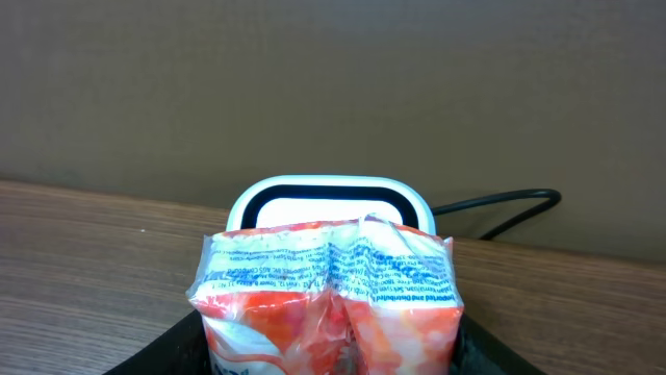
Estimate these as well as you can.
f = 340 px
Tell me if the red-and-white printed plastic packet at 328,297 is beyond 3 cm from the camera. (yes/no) Yes.
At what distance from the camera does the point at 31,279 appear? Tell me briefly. Close to 22.9 cm.
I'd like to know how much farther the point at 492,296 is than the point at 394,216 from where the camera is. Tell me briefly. Just about 6.3 cm.
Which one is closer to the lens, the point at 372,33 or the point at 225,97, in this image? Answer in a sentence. I'd say the point at 372,33.
